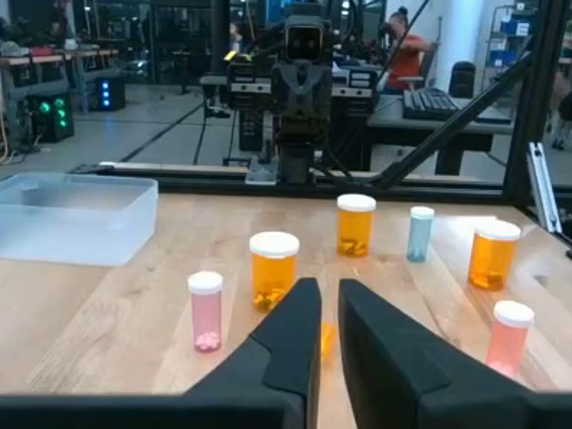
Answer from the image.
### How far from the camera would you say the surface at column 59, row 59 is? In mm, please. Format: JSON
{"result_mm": 4390}

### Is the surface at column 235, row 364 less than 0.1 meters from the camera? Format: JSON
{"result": true}

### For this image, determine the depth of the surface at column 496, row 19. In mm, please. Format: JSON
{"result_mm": 4224}

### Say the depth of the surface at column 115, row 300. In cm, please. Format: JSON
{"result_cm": 44.5}

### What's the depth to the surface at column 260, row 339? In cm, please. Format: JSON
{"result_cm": 7.5}

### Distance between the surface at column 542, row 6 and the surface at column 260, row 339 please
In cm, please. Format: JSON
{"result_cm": 76.5}

